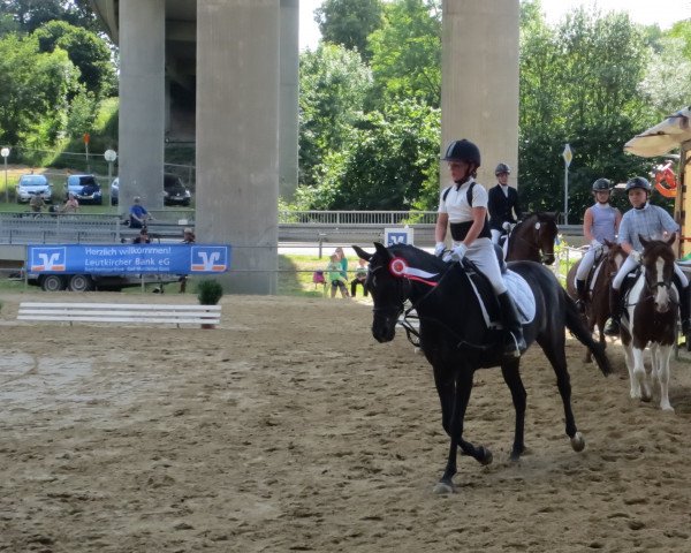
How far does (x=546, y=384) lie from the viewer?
15.6 metres

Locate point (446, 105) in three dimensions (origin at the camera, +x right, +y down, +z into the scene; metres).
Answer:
(2.83, -4.80, 35.78)

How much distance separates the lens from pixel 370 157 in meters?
62.7

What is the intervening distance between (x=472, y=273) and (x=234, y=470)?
266 centimetres

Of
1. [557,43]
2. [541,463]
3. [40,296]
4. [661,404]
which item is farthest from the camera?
[557,43]

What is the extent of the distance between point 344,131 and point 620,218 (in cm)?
5829

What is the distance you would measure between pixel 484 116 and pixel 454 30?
260 cm

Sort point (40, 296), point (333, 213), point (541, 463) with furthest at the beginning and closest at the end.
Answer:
point (333, 213), point (40, 296), point (541, 463)

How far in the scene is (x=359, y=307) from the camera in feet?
94.4

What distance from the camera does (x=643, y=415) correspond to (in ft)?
42.1

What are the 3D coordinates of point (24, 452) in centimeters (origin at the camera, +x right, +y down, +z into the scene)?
(-299, 164, 1188)

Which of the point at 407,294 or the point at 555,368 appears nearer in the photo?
the point at 407,294

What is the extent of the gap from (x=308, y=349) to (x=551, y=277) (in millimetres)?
8328

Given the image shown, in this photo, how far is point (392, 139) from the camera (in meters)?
62.6

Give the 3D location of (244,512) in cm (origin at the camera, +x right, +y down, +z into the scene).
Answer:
(-74, 174, 941)

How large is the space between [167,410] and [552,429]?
4385 millimetres

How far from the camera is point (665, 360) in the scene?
1360 cm

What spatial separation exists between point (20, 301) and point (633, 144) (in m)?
15.4

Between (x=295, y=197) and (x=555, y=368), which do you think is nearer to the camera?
(x=555, y=368)

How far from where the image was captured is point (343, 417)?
1362 cm

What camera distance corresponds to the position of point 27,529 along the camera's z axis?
895 centimetres

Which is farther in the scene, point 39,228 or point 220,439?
point 39,228

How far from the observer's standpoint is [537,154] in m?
60.2
